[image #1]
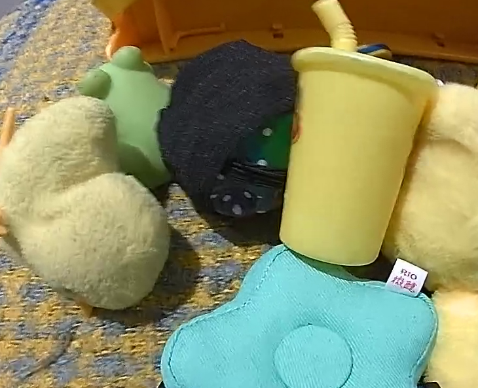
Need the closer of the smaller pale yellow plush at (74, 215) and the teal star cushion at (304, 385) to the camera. The teal star cushion.
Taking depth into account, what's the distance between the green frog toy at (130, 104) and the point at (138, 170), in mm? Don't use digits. Twenty-eight millimetres.
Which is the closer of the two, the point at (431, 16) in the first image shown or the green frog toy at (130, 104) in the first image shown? The green frog toy at (130, 104) in the first image shown.
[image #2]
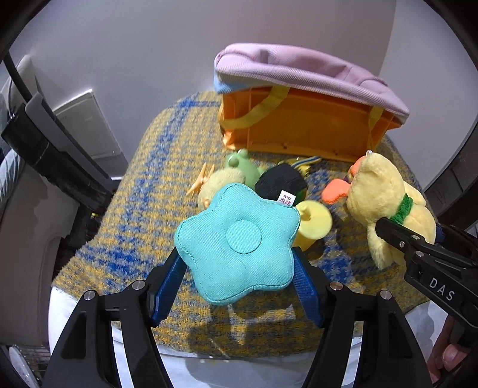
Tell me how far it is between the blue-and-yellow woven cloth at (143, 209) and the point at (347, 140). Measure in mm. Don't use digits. Three hundred forty millimetres.
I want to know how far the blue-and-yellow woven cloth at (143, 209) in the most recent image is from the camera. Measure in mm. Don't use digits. Two hundred thirty-six millimetres.
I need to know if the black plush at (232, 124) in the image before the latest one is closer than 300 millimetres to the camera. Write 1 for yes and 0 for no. 1
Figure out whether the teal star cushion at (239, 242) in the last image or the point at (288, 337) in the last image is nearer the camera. The teal star cushion at (239, 242) in the last image.
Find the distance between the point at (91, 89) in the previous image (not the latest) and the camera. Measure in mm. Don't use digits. One hundred sixty millimetres.
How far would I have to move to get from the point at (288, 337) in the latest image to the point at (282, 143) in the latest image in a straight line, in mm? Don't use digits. Two hundred seventy-nine millimetres.
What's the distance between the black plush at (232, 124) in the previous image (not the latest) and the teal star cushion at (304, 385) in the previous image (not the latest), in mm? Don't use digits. Seventy-eight millimetres.
